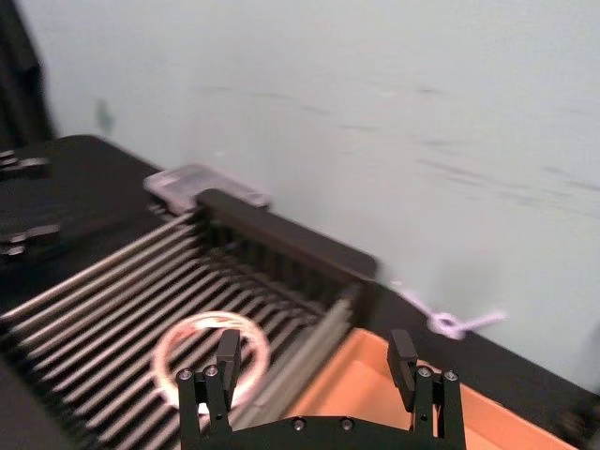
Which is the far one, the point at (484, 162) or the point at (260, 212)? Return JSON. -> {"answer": "point at (260, 212)"}
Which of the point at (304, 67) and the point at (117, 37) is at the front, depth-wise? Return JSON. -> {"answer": "point at (304, 67)"}
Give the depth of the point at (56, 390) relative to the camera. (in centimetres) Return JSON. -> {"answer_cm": 29.7}
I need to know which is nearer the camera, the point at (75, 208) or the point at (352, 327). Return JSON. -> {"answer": "point at (352, 327)"}
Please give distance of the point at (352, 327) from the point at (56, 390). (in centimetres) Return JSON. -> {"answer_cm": 24.9}
